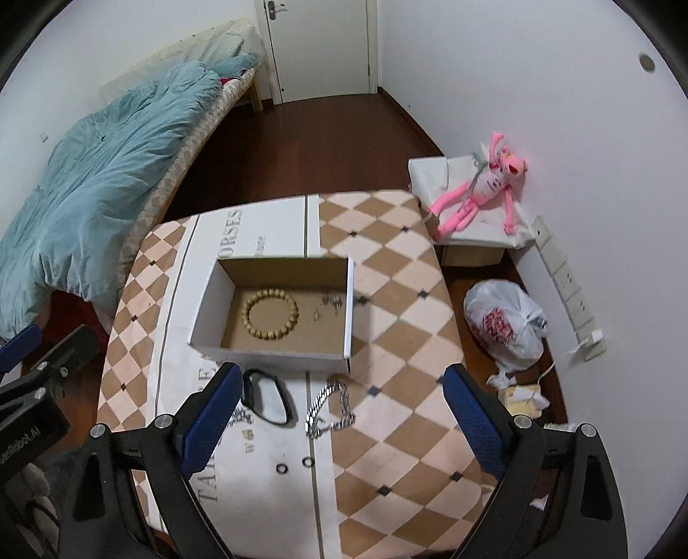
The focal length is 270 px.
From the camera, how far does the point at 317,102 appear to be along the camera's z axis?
1.84 m

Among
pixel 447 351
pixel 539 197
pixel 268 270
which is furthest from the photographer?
pixel 539 197

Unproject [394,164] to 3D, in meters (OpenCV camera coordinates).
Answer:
(0.274, -0.678, 1.267)

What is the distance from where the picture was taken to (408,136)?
56.48 inches

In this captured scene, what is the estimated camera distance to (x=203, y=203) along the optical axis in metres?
1.21

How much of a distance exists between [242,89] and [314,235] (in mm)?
1558

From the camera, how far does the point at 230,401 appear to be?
0.09 metres

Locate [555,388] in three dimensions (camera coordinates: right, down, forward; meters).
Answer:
(0.662, 0.297, 0.582)

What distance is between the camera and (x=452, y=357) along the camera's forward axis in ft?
1.00

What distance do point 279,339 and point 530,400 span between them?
2.220 ft

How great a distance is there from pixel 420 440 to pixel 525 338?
0.53m

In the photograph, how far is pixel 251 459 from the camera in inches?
10.03

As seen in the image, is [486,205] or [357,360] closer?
[357,360]

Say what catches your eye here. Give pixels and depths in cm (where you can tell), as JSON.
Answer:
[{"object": "wooden bead bracelet", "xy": [270, 315]}, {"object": "open cardboard box", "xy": [207, 314], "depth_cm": 29.8}, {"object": "plastic bag", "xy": [505, 327], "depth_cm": 58.6}, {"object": "pink plush toy", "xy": [482, 189], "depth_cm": 72.7}, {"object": "silver chain bracelet", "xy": [329, 409]}, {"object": "checkered cloth", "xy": [400, 275], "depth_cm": 37.2}]

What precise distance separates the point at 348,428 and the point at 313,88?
8.253 feet

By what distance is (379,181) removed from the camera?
1.19 m

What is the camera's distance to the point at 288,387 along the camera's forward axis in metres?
0.30

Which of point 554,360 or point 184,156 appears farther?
point 184,156
